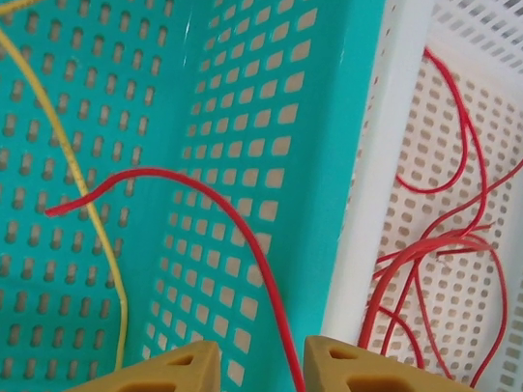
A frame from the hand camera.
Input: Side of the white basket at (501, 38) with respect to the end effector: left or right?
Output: I'd say right.
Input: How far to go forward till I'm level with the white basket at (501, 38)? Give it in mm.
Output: Roughly 199 mm ahead of the tips.
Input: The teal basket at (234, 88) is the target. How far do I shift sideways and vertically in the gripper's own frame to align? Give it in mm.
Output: Aligning the claw with the teal basket at (234, 88) in the gripper's frame takes 10 mm to the left and 52 mm up.
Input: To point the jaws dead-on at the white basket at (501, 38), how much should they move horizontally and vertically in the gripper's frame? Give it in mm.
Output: It's 157 mm to the right and 70 mm up in the gripper's frame.
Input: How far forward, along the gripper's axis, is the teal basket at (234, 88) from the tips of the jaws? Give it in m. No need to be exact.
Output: 0.09 m from the fingertips.
